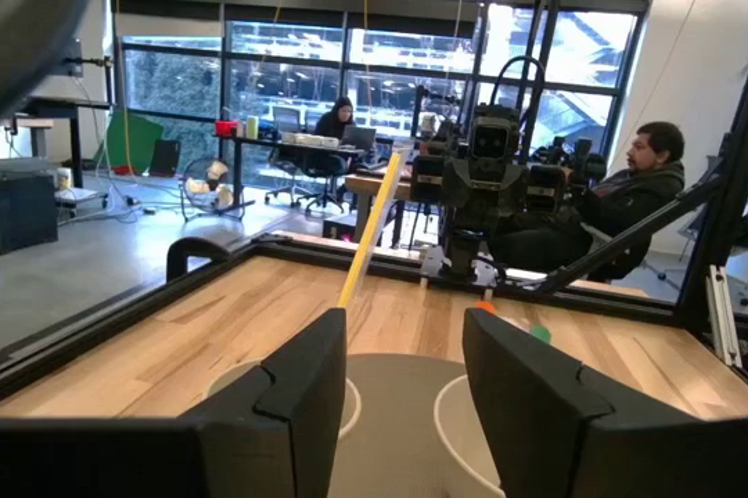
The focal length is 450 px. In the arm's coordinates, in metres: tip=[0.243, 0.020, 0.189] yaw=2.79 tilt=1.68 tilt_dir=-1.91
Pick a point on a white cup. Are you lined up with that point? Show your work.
White cup: pixel (470, 472)
Where the gripper would land, going straight down: below the picture
Gap right in the picture ≈ 0.056 m
Gap up in the picture ≈ 0.113 m
Picture right, in the arm's axes = (cos(yaw), sin(yaw)) = (cos(2.79), sin(2.79)) = (-0.939, 0.344)
Picture up, in the arm's axes = (-sin(yaw), cos(yaw)) = (-0.344, -0.939)
Move = gap right · picture right + gap up · picture up = 0.056 · (-0.939, 0.344) + 0.113 · (-0.344, -0.939) = (-0.091, -0.087) m
Target = tip + move = (0.243, 0.020) + (-0.091, -0.087) = (0.152, -0.067) m
Distance to move = √((-0.091)² + (-0.087)²) = 0.126 m
Lined up (within 0.02 m)? 0.126 ≥ 0.02, so no
